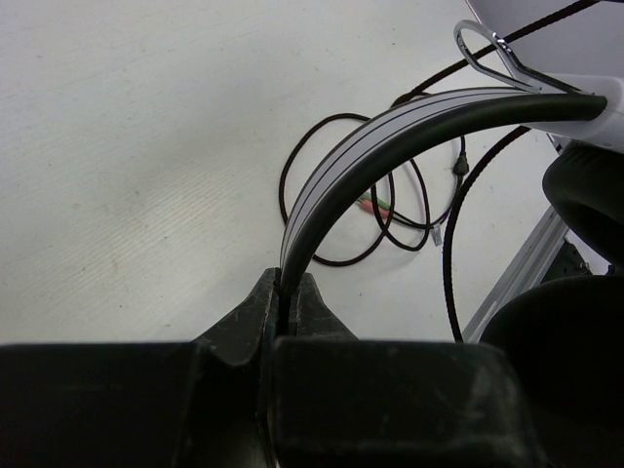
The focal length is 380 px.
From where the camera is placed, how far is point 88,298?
0.827 feet

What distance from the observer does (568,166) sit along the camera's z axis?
0.448ft

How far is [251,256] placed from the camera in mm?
312

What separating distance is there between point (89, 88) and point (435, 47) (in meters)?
0.41

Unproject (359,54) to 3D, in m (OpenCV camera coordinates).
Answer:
(0.060, -0.202, 0.419)

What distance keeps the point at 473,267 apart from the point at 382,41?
28.2 cm

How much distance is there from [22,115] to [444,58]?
1.521ft

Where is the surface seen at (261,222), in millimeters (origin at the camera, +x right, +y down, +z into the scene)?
(-36, -12, 322)

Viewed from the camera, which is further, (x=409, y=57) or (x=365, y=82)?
(x=409, y=57)

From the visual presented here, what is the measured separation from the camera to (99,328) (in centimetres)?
25.2

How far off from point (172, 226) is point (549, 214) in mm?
507

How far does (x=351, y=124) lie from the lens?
0.39 meters

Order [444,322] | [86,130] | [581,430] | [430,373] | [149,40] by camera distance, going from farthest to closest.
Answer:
1. [444,322]
2. [149,40]
3. [86,130]
4. [581,430]
5. [430,373]

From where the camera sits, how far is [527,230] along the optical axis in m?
0.50

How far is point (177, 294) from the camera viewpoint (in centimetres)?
27.9

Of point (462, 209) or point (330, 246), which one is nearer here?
point (330, 246)

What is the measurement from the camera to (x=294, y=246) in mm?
115

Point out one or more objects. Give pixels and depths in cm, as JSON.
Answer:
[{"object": "white table", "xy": [128, 146], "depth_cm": 28.4}]
